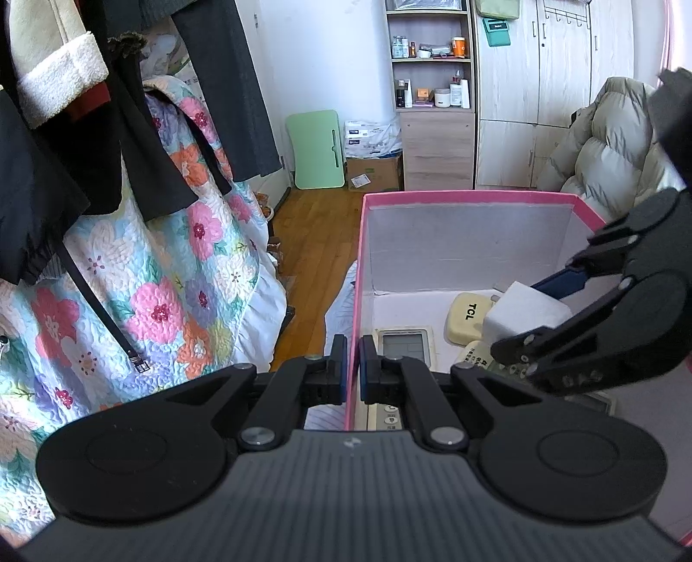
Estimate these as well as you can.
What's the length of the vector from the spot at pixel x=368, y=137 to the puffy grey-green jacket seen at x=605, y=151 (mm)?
1515 millimetres
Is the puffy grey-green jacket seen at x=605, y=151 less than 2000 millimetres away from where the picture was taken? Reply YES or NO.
YES
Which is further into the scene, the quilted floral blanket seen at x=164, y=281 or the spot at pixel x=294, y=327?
The spot at pixel x=294, y=327
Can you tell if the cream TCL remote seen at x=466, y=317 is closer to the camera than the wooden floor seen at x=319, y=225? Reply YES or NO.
YES
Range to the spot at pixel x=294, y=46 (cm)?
181.1 centimetres
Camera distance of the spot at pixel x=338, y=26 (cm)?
167.9 centimetres
